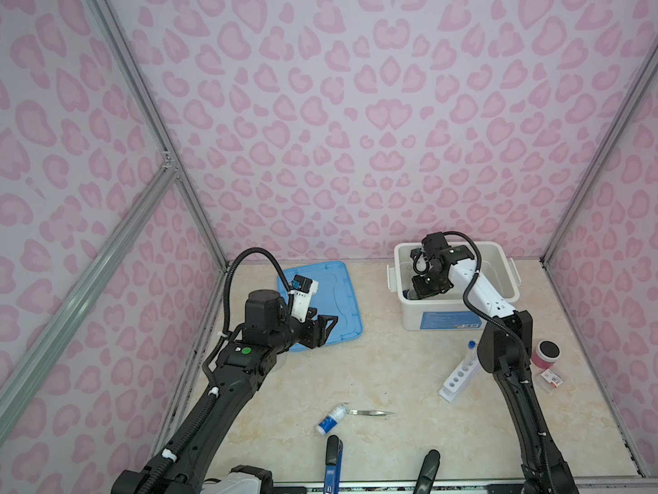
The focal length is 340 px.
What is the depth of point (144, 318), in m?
0.86
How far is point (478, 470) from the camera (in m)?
0.80
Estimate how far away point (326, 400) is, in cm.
90.4
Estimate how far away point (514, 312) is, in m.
0.69
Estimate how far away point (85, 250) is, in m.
0.68
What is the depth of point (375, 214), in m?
1.12
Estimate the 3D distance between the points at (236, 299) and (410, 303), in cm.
59.1
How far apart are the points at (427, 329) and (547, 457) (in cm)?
45.4
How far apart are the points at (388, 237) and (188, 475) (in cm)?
92.4
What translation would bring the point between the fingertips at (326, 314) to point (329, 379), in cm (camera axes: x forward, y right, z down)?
14.0, -0.8, 18.9
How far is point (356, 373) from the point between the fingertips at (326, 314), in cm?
24.4
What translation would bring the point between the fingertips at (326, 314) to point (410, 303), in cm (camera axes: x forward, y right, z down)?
12.0, 21.3, -2.1
